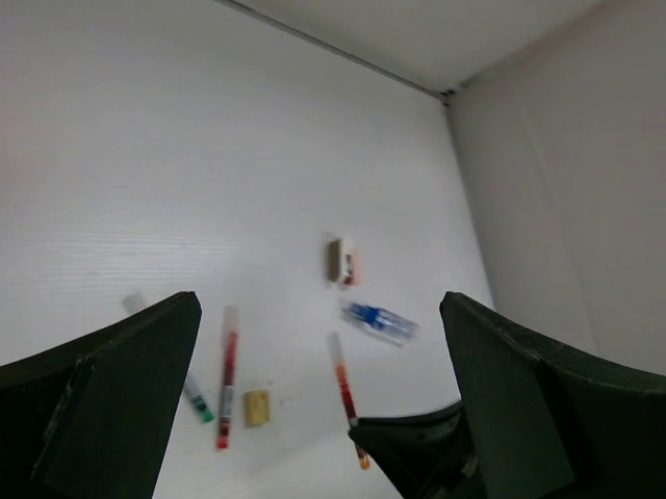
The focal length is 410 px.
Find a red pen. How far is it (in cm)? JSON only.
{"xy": [232, 343], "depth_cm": 42.4}
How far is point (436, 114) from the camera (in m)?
0.88
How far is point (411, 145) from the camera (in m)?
0.78
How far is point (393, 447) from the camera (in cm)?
34.6
